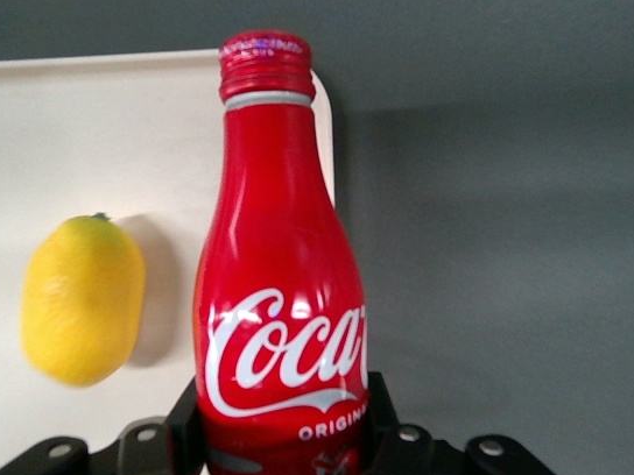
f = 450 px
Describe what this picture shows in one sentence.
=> A red Coca-Cola bottle is at a black gripper, with a yellow lemon-like fruit to its left on a pale tray that sits on a grey surface.
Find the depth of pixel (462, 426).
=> Pixel (462, 426) sits 0.246 meters from the camera.
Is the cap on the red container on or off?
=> On, closed
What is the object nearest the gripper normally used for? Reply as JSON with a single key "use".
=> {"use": "holding a drink"}
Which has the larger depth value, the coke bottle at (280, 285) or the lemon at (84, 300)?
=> Of the coke bottle at (280, 285) and the lemon at (84, 300), the one sitting further away is the lemon.
